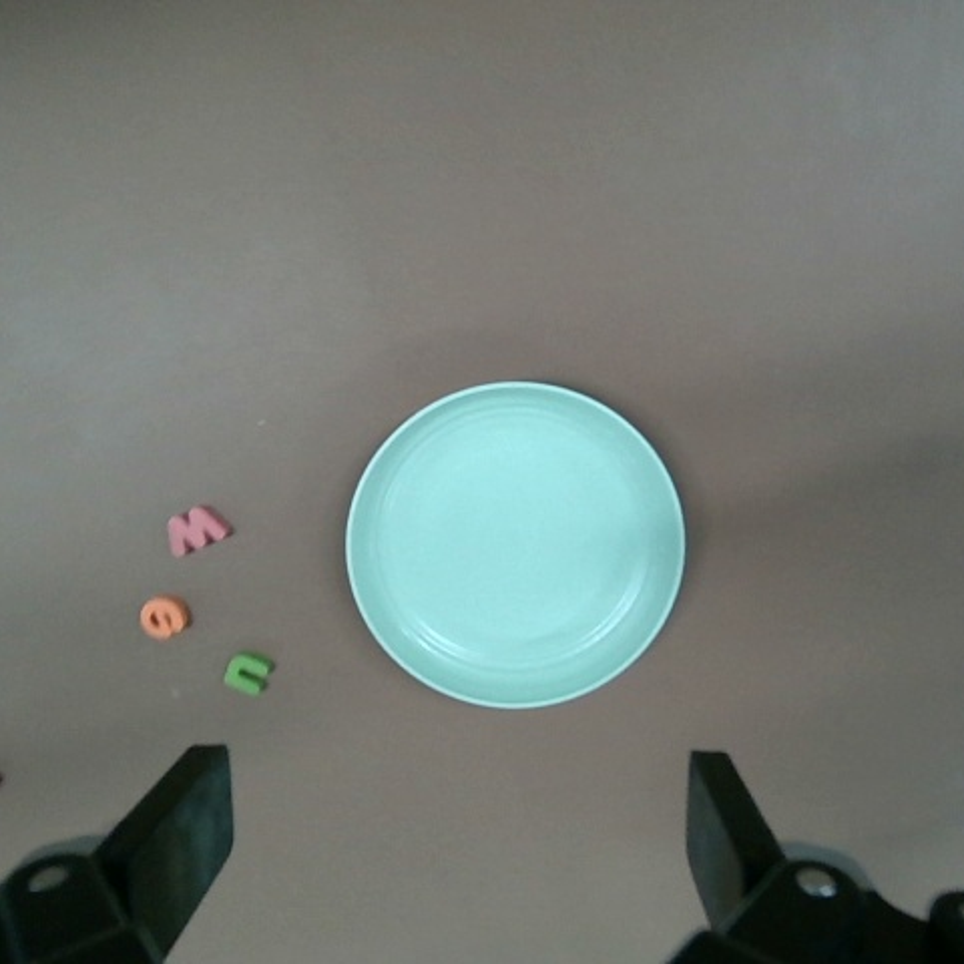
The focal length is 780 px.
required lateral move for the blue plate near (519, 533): right
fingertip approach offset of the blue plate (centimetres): 31
